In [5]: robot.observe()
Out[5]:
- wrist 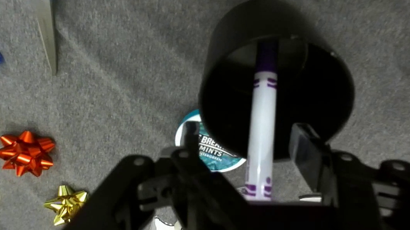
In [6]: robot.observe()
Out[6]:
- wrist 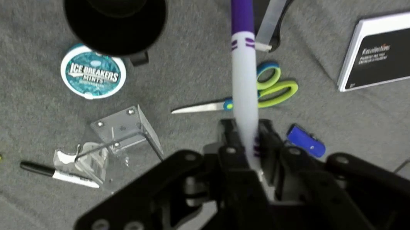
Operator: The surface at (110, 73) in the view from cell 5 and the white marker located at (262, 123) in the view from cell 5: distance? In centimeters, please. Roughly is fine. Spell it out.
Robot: seventeen centimetres
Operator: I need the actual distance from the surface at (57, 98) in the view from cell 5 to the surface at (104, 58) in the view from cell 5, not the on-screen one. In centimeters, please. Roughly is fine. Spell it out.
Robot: eight centimetres
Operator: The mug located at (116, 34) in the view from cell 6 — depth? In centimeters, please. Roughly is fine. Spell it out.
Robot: twenty-nine centimetres
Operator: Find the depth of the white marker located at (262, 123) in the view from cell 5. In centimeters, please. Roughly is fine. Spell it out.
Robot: seventeen centimetres
